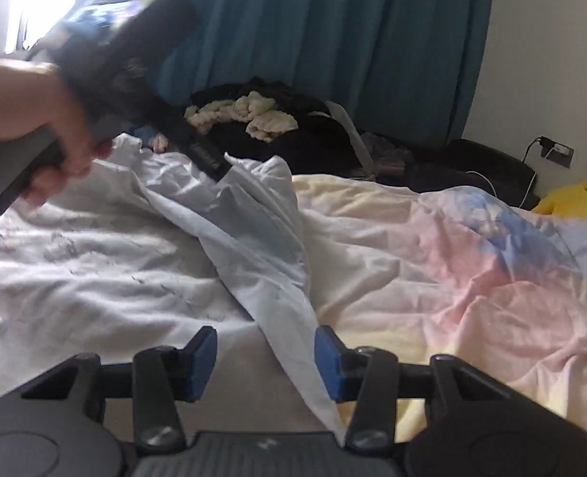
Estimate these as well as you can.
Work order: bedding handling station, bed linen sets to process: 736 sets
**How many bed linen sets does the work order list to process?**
736 sets

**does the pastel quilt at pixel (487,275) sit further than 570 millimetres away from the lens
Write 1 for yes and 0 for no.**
0

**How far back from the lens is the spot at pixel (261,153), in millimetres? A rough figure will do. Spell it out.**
One thousand one hundred fourteen millimetres.

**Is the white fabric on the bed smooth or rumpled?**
Rumpled and creased

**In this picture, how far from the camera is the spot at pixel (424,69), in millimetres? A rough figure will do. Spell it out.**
One thousand five hundred sixty-one millimetres.

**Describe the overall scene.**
A bed is covered with rumpled white fabric on the left and a pastel multicoloured cover on the right. A hand holding a dark device reaches in from the left, and black gripper parts show along the bottom edge. Behind the bed are a blue-teal curtain, a pile of dark and cream items, and a pale wall with an outlet.

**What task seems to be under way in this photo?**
Someone seems to be handling or arranging the bedding on a bed with hand-held grippers.

